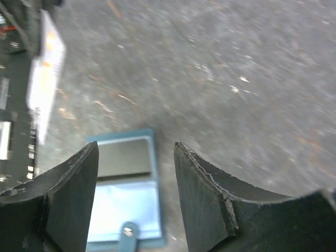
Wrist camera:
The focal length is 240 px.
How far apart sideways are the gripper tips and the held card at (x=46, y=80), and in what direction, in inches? 2.4 left
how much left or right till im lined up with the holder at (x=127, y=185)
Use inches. 0.6 left
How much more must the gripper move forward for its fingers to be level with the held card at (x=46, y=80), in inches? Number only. 1.6
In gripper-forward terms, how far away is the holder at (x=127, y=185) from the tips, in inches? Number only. 2.2
